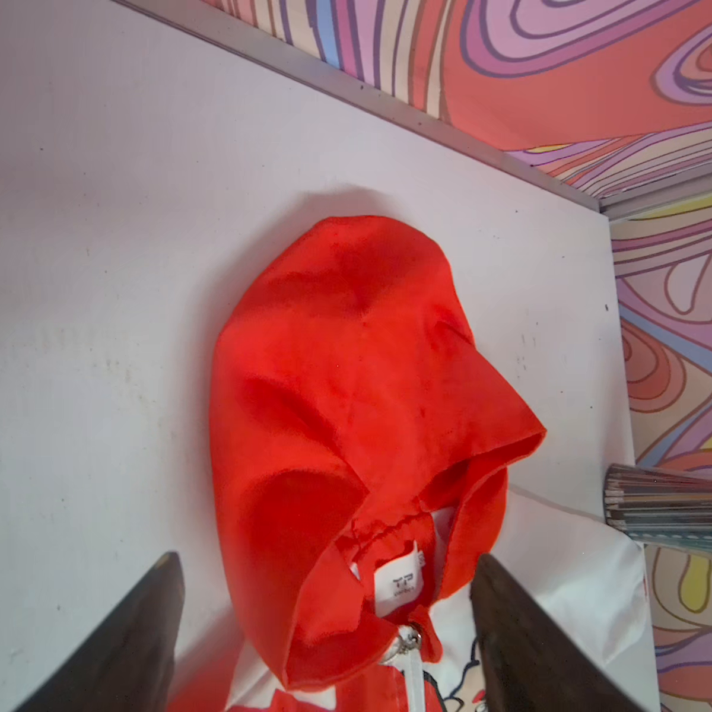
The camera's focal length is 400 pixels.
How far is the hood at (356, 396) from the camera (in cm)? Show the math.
Real span ≈ 23.2 cm
Endpoints: (312, 228), (418, 627)
Span in the image = √((418 − 312)² + (627 − 228)²) = 413 px
Distance from the camera = focal length × real span / span in the image = 400 × 23.2 / 413 = 22.5 cm
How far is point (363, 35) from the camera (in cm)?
27.2
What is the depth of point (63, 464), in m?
0.16
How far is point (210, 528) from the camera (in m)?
0.19
